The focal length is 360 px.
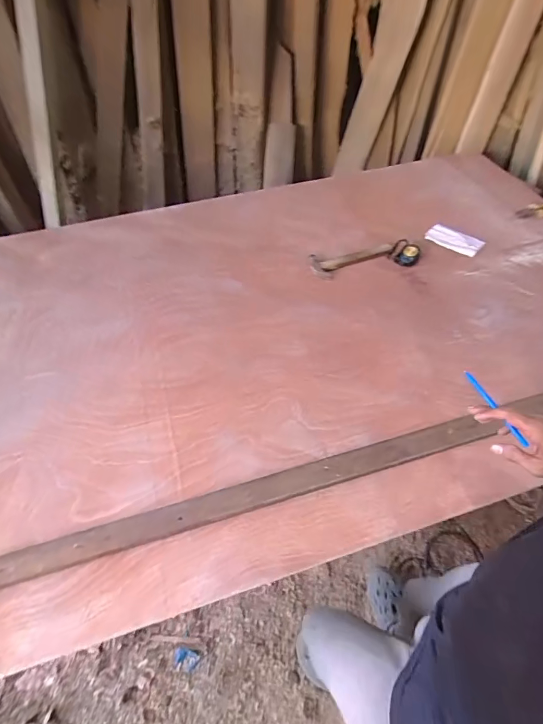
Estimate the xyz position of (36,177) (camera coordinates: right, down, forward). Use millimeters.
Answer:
(-1199, -939, 1859)

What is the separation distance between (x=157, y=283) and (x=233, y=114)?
1227mm

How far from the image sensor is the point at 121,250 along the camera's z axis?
1138 millimetres

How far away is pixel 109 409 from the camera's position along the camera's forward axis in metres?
0.820

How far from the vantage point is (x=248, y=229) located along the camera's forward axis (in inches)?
46.62

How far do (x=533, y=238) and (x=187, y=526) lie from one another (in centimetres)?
123.2

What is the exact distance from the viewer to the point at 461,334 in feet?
2.997

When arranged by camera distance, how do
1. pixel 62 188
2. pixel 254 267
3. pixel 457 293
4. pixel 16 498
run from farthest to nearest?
pixel 62 188, pixel 254 267, pixel 457 293, pixel 16 498

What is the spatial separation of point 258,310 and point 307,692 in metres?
1.128

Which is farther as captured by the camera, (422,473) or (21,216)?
(21,216)

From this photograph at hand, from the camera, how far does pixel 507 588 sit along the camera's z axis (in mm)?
294

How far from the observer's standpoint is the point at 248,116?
1.788 meters

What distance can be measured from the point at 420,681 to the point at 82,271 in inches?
47.66

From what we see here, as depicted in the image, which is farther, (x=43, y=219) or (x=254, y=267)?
(x=43, y=219)

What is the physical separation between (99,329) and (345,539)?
785 millimetres

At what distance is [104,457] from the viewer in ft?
2.456

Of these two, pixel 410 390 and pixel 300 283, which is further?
pixel 300 283

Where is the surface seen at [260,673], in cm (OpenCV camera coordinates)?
(-3.3, 93.1, 109.0)

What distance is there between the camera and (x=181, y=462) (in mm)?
736

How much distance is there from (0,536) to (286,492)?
0.520 m

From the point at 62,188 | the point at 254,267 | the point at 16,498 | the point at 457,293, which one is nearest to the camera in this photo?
the point at 16,498

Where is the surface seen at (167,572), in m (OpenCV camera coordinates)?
(-0.176, 0.355, 0.617)

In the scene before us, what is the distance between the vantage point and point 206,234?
3.903 feet
